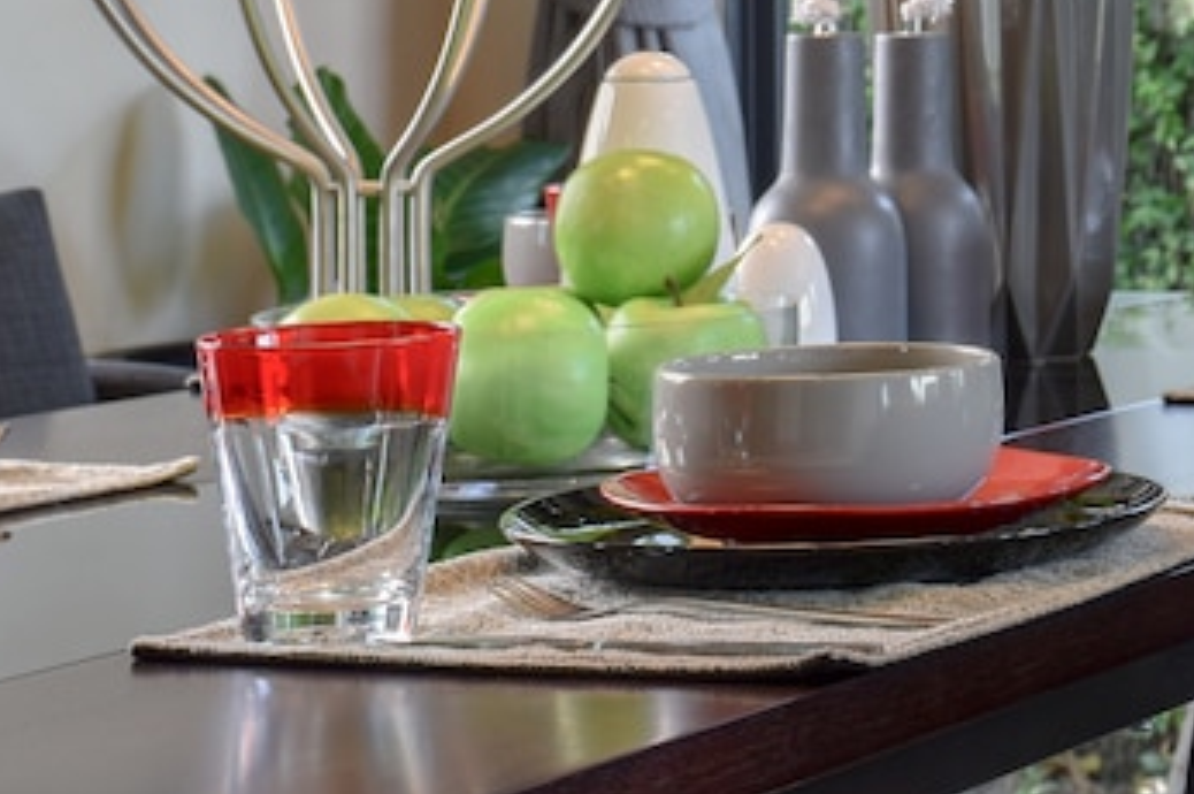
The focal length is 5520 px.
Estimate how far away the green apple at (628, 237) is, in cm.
249.9
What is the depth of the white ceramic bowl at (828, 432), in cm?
210.1
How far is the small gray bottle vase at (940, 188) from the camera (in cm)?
288.5
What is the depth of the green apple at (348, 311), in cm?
232.0
